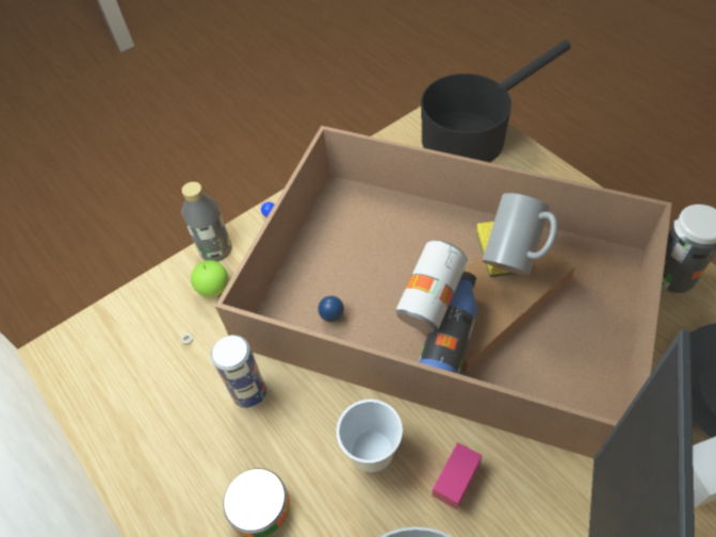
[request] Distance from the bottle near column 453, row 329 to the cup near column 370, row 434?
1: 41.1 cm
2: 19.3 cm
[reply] 2: 19.3 cm
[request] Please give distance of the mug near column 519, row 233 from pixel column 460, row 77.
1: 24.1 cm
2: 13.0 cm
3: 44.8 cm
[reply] 3: 44.8 cm
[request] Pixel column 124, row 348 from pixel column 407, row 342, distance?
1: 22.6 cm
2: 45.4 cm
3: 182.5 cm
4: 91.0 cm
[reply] 2: 45.4 cm
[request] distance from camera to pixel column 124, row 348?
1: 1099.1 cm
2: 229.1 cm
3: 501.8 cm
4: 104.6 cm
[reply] 4: 104.6 cm
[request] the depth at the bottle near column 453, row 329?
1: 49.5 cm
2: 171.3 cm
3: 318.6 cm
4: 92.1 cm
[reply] 4: 92.1 cm
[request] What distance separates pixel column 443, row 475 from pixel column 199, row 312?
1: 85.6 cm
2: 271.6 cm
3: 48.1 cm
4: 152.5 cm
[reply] 3: 48.1 cm
